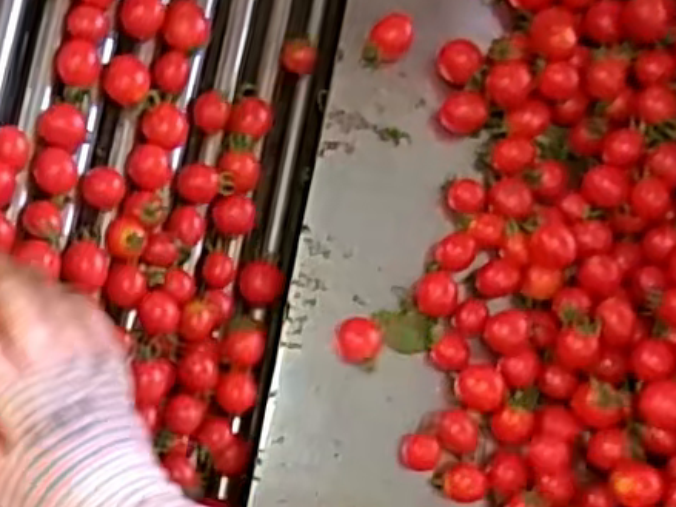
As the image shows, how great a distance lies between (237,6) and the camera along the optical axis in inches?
26.02

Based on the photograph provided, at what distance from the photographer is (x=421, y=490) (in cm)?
60.9

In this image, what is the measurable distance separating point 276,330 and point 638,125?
0.864 feet

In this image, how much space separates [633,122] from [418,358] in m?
0.20

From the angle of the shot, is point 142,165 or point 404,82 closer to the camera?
point 142,165

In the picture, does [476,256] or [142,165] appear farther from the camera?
[476,256]

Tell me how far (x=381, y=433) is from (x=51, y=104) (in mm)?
299

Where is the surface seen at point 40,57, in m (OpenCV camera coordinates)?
(-0.187, -0.123, 0.572)

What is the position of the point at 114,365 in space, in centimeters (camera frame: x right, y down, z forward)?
(-12.2, 6.1, 48.9)

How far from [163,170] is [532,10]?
27.1cm

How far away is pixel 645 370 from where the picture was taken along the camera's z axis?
0.61 metres

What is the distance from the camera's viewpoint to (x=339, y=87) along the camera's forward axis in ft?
2.11

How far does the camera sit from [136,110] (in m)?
0.60

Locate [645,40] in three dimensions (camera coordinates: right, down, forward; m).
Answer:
(0.187, -0.130, 0.643)

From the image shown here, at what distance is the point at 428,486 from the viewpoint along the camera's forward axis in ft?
2.00

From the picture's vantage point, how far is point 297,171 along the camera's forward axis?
67.0 centimetres

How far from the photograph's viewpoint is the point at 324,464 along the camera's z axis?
0.60 metres

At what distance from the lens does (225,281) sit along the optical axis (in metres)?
0.62

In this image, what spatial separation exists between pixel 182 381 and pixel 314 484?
11.0cm

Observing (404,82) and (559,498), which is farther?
(404,82)

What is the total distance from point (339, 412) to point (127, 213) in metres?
0.19
